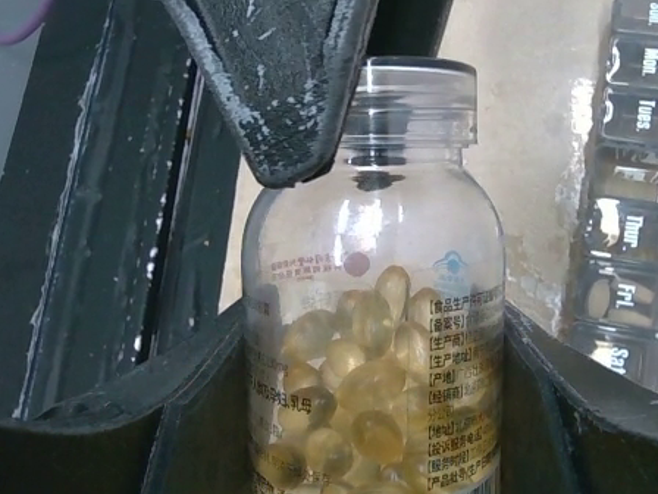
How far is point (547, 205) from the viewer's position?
0.915 ft

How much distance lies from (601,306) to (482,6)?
7.06 inches

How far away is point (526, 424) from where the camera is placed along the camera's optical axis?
9.3 cm

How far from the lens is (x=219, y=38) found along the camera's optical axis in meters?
0.09

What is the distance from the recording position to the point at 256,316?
0.11 metres

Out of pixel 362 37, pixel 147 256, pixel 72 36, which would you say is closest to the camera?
pixel 362 37

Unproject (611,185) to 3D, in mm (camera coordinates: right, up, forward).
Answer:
(133, 29, 261)

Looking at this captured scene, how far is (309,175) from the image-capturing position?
3.48 inches

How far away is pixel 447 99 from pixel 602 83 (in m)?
0.24

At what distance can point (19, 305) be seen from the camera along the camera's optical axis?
1.110 ft

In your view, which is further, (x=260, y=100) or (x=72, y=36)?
(x=72, y=36)

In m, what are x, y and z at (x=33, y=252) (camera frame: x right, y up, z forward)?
(-0.169, -0.003, 0.345)

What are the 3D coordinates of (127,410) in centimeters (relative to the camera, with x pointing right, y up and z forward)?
(-2.5, -2.0, 7.5)

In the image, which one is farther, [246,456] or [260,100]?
[246,456]

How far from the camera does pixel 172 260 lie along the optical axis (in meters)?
0.33

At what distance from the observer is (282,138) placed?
87 millimetres

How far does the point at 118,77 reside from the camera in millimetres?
365

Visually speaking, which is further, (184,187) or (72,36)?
(72,36)

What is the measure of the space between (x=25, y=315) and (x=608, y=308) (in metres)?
0.30

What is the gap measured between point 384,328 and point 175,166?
274 mm

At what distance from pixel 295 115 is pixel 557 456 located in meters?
0.06

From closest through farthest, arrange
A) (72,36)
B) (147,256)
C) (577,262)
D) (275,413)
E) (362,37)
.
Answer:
(362,37), (275,413), (577,262), (147,256), (72,36)

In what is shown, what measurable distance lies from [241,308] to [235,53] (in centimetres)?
5.7
